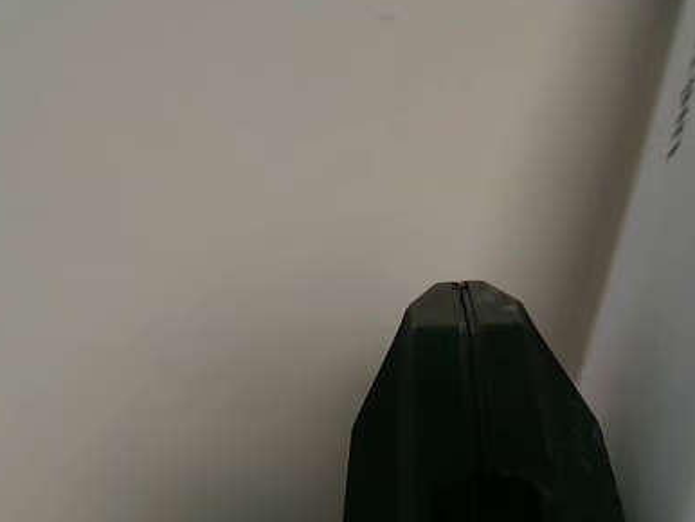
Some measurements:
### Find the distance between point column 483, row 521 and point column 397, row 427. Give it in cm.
approx 1.7cm

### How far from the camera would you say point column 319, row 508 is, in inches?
6.1in, roughly.

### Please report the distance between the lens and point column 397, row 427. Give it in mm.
Roughly 84mm from the viewpoint.

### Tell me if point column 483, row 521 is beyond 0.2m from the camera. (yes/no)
no

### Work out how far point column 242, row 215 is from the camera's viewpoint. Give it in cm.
19.1cm.

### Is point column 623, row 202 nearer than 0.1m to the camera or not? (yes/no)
no

